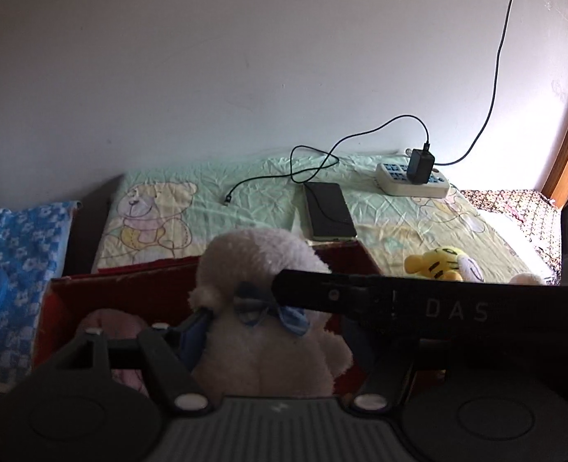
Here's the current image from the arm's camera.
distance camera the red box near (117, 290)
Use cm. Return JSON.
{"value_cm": 23.1}

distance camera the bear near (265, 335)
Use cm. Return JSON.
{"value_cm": 13.1}

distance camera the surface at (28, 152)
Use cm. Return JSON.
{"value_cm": 49.3}

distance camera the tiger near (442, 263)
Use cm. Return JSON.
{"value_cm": 34.3}

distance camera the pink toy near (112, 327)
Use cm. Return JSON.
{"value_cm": 19.9}

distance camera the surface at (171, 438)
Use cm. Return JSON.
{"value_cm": 4.6}

